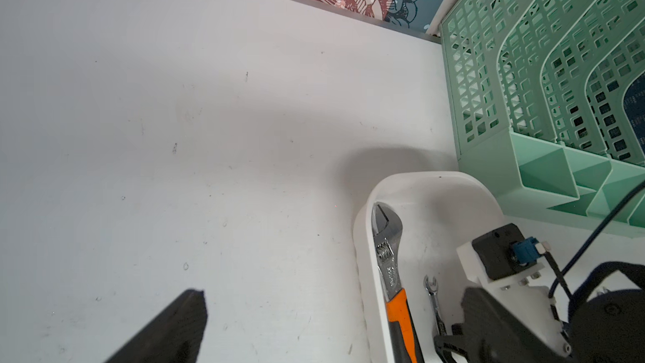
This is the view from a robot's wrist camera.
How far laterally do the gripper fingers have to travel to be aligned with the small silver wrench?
106 mm right.

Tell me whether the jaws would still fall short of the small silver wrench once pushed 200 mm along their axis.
Nope.

